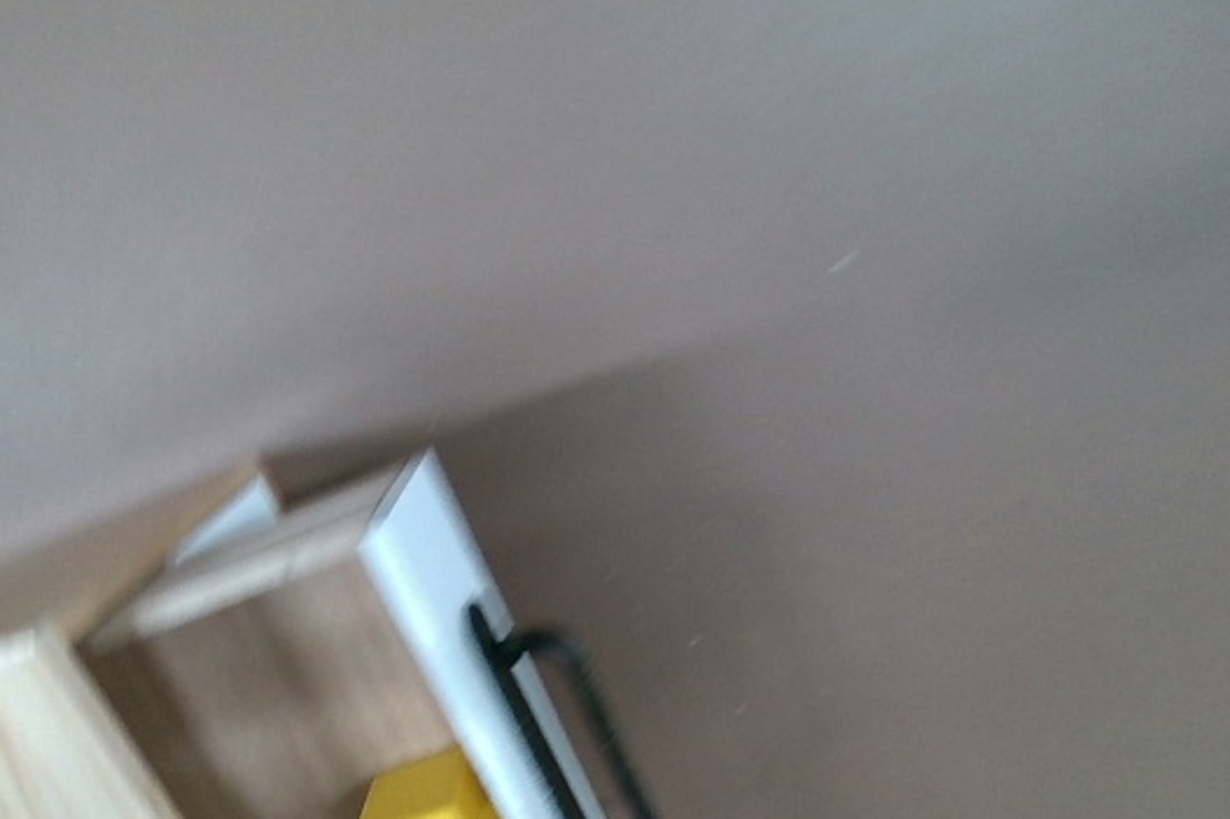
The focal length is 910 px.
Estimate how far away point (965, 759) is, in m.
0.535
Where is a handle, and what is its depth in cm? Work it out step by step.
Pixel: (558, 647)
Endpoints: (554, 798), (628, 762)
Span in pixels = sqrt((628 - 554)**2 + (798 - 762)**2) = 82 px
True span ~ 3.5 cm
Depth = focal length * true span / span in pixels = 910 * 3.5 / 82 = 38.8 cm
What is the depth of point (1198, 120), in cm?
39.6
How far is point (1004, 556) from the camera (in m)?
0.484
